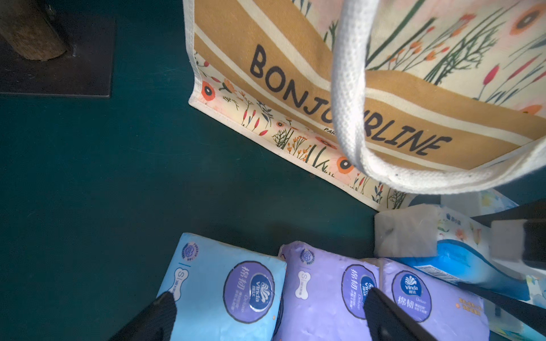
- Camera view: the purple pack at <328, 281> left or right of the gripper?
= right
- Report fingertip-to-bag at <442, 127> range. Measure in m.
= 0.183
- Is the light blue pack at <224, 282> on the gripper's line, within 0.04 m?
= no
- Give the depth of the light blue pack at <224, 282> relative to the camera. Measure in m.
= 0.156
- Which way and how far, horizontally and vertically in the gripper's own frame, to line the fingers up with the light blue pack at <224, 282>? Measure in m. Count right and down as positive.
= (-0.038, 0.053)
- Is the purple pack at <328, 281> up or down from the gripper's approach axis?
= down
